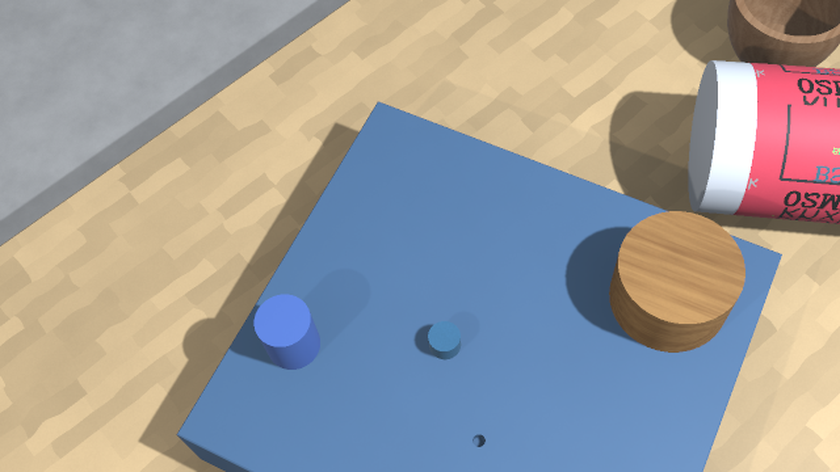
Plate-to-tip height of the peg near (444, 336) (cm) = 0.9
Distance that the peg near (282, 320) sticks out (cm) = 2.4
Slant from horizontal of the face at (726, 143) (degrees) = 38
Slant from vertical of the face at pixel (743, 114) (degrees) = 74
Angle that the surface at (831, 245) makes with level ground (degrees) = 0
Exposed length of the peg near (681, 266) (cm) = 2.8
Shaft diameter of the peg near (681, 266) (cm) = 4.5
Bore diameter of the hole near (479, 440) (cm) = 0.5
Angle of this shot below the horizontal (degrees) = 63
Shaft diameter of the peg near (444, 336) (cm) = 1.2
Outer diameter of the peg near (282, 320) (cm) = 2.1
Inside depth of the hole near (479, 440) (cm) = 0.4
